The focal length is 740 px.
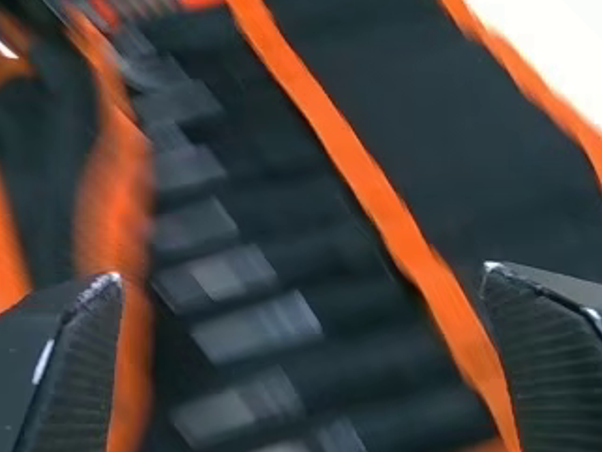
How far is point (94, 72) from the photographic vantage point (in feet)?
0.643

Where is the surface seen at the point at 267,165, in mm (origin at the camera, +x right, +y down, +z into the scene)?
(-9, -15, 188)

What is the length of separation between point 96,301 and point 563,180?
137 millimetres

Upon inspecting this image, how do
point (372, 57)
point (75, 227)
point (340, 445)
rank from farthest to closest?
point (372, 57) → point (75, 227) → point (340, 445)

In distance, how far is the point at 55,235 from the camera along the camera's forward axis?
17.1 cm

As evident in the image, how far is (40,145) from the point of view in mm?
186

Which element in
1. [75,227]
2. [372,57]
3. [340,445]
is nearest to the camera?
[340,445]

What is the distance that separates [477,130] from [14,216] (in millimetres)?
122

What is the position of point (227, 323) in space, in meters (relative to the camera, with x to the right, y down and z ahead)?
(-0.016, 0.021, 0.157)

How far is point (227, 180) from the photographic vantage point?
18.4 centimetres

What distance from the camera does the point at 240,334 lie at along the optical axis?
0.155m

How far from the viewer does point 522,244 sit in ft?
0.575

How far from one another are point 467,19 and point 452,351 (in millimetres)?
121

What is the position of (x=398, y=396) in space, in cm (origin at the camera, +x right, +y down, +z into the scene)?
(1.9, 3.4, 14.7)

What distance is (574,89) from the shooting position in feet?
0.727

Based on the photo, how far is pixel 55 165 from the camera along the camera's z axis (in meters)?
0.182

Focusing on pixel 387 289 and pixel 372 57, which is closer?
pixel 387 289

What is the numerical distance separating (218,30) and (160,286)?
93 mm

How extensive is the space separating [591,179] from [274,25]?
101 millimetres

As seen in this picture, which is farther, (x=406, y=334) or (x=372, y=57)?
(x=372, y=57)

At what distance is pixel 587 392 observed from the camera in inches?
3.04

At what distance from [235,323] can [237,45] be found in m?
0.096

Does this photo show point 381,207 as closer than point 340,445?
No
